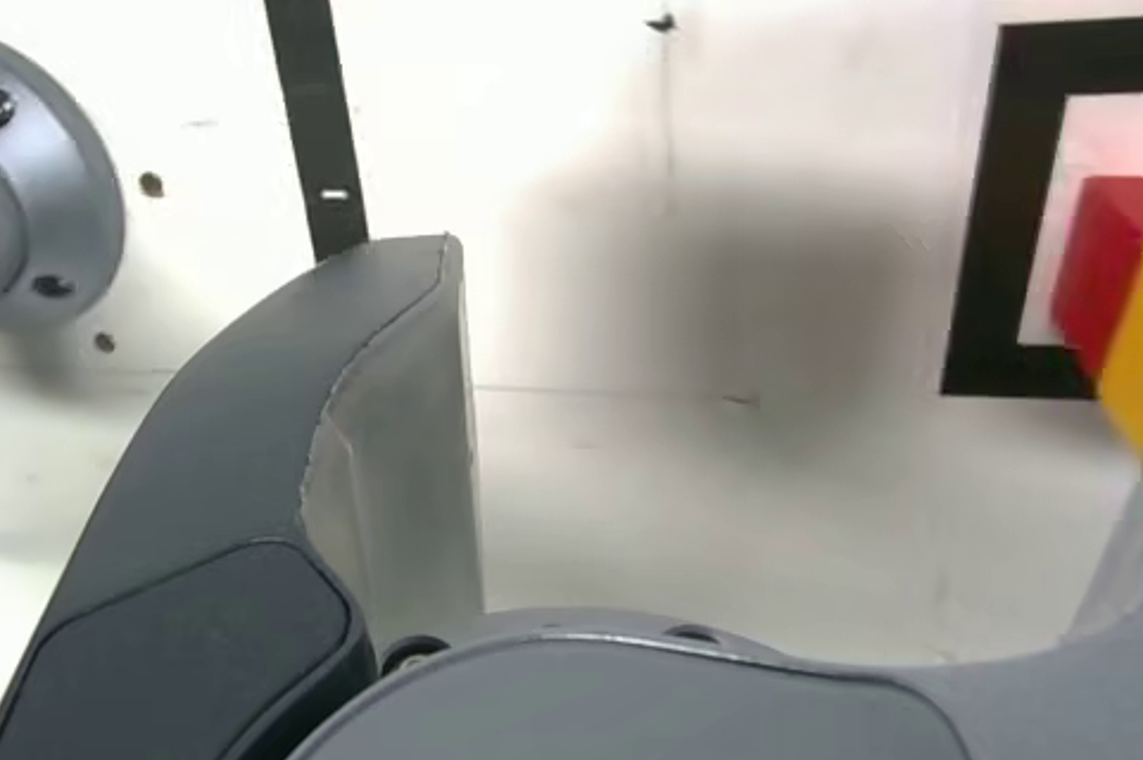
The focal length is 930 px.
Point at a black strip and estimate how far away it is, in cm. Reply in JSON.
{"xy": [307, 84], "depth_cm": 27.2}
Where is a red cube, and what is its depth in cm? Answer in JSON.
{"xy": [1122, 250], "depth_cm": 21.2}
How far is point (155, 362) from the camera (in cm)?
33.7
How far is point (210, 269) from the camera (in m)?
0.312
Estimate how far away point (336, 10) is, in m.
0.259
